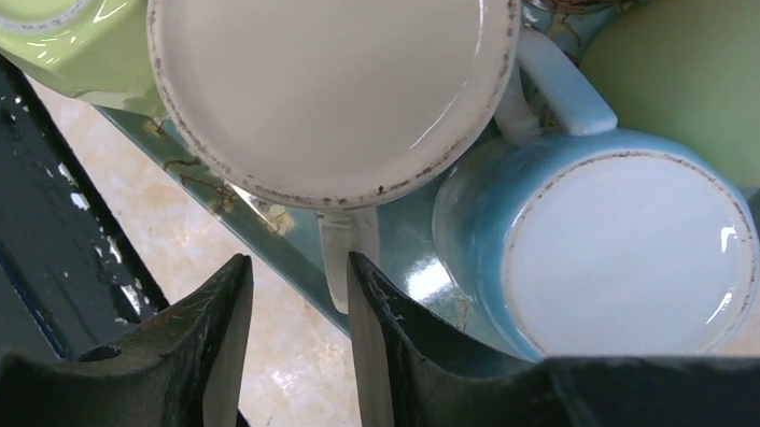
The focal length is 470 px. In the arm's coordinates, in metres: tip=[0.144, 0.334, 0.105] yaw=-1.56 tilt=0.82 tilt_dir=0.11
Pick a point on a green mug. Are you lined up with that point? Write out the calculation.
Green mug: at (674, 63)
Where the gripper would land if lowered straight down: (319, 230)
Offset right in the image ~ 0.121 m
Offset up in the image ~ 0.066 m
Image right, in the arm's axes = (cos(yaw), sin(yaw)) = (cos(-1.56), sin(-1.56)) = (0.011, -1.000)
Image up, in the arm's axes = (-sin(yaw), cos(yaw)) = (1.000, 0.011)
Move = offset right * image right + offset up * image up = 0.121 * (0.011, -1.000) + 0.066 * (1.000, 0.011) = (0.067, -0.120) m
Goal = tip + move = (0.144, 0.334) + (0.067, -0.120) = (0.211, 0.214) m
Distance to move = sqrt(0.067**2 + (-0.120)**2) = 0.137 m
Lined up (within 0.02 m)? 0.137 >= 0.02, so no
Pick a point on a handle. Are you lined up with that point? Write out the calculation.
Handle: at (585, 115)
Where the gripper would land if lowered straight down: (319, 230)
Offset right in the image ~ 0.088 m
Offset up in the image ~ 0.048 m
Image right, in the arm's axes = (cos(yaw), sin(yaw)) = (cos(-1.56), sin(-1.56)) = (0.011, -1.000)
Image up, in the arm's axes = (-sin(yaw), cos(yaw)) = (1.000, 0.011)
Move = offset right * image right + offset up * image up = 0.088 * (0.011, -1.000) + 0.048 * (1.000, 0.011) = (0.049, -0.087) m
Goal = tip + move = (0.144, 0.334) + (0.049, -0.087) = (0.193, 0.247) m
Distance to move = sqrt(0.049**2 + (-0.087)**2) = 0.100 m
Lined up (within 0.02 m)? 0.100 >= 0.02, so no
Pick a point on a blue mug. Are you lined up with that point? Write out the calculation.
Blue mug: at (597, 246)
Where the gripper would land if lowered straight down: (319, 230)
Offset right in the image ~ 0.089 m
Offset up in the image ~ 0.008 m, ignoring height (the point only appears below the landing spot because of the viewpoint)
Image right, in the arm's axes = (cos(yaw), sin(yaw)) = (cos(-1.56), sin(-1.56)) = (0.011, -1.000)
Image up, in the arm's axes = (-sin(yaw), cos(yaw)) = (1.000, 0.011)
Move = offset right * image right + offset up * image up = 0.089 * (0.011, -1.000) + 0.008 * (1.000, 0.011) = (0.009, -0.089) m
Goal = tip + move = (0.144, 0.334) + (0.009, -0.089) = (0.153, 0.245) m
Distance to move = sqrt(0.009**2 + (-0.089)**2) = 0.089 m
Lined up (within 0.02 m)? 0.089 >= 0.02, so no
